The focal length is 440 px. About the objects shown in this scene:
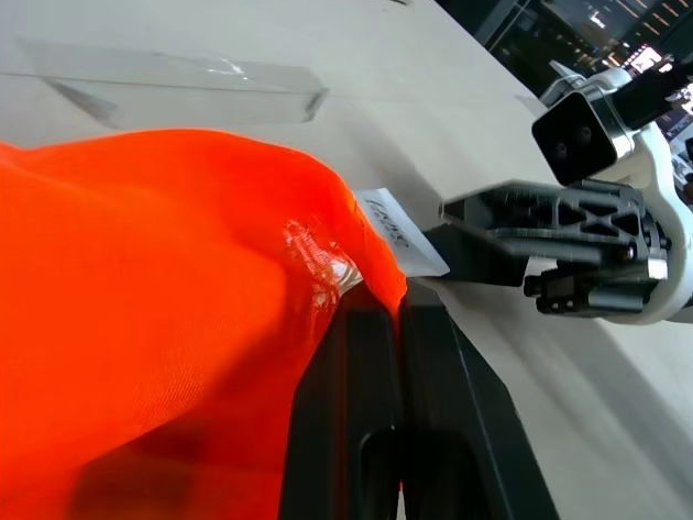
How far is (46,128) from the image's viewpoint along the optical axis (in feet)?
0.506

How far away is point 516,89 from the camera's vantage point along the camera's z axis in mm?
616

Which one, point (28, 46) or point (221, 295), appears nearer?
point (221, 295)

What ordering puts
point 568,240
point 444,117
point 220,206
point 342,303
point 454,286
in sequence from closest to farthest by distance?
point 342,303
point 220,206
point 568,240
point 454,286
point 444,117

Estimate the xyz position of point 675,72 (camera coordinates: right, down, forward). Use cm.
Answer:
(13.3, -7.6, 17.3)

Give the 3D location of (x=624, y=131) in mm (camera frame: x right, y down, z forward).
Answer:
(127, -59, 196)

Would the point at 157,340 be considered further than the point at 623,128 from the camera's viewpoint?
No

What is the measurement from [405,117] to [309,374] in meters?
0.310

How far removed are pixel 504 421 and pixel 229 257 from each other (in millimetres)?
65

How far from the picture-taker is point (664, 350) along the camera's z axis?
1.026ft

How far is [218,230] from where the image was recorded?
0.102 meters

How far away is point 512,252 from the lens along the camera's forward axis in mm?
160

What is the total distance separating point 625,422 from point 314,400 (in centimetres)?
23.8

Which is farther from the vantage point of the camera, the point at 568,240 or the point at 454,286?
the point at 454,286

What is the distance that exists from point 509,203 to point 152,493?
145mm

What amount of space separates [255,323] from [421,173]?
0.226m

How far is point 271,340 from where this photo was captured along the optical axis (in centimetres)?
9.4

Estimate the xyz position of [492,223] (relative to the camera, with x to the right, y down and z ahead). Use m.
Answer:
(0.054, -0.014, 0.162)

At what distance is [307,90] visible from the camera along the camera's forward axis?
0.930ft

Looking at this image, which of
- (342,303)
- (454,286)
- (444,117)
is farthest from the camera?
(444,117)

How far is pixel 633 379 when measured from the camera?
0.263 m

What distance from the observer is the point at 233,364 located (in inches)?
3.46

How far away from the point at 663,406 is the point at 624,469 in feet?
0.276
